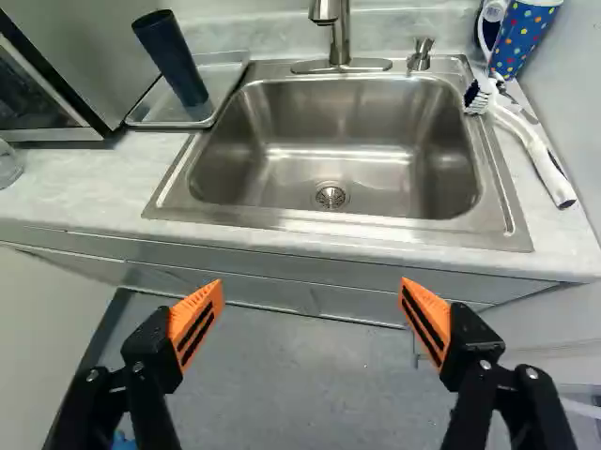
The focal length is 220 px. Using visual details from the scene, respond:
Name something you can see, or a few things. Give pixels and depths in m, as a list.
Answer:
- dark cup [174,61]: 0.469 m
- drain [331,195]: 0.660 m
- sink [282,217]: 0.375 m
- tabletop [75,191]: 0.461 m
- tray [169,125]: 0.523 m
- dotted cup [521,43]: 0.415 m

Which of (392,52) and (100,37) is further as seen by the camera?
(392,52)

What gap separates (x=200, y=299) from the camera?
150 millimetres

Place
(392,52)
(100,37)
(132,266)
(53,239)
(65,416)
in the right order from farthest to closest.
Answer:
(132,266) > (392,52) > (53,239) > (100,37) > (65,416)

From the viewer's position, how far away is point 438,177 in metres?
0.511

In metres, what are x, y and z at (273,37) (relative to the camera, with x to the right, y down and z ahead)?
(-0.096, -0.543, 0.609)

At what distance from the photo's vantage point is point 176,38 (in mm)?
448

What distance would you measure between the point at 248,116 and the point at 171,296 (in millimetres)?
987

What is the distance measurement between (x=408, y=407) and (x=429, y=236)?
95.1 centimetres

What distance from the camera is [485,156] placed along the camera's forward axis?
0.391m

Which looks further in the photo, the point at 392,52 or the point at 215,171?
the point at 392,52

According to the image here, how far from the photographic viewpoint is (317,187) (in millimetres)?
677

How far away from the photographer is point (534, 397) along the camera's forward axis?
89 mm

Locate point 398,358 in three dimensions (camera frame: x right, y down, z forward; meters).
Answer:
(0.401, 0.554, 1.001)

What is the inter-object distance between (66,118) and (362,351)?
3.993ft

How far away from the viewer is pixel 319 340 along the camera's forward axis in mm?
1061

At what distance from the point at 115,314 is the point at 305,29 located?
5.018 ft

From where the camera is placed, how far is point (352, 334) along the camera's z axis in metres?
1.061
